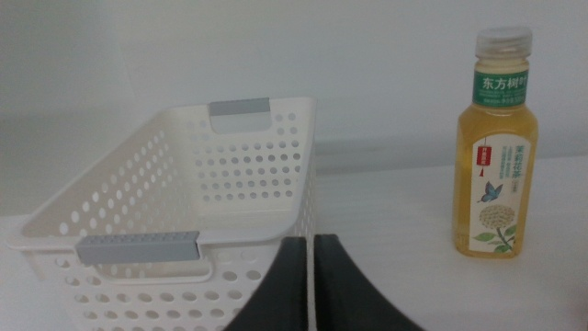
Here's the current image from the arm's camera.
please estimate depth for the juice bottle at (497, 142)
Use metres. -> The camera is 0.339 m from the juice bottle at (497, 142).
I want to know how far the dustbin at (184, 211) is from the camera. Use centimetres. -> Roughly 49.6 cm.
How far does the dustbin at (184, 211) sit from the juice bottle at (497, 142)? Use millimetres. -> About 344 mm apart.
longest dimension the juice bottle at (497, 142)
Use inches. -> I'd guess 7.9 in.
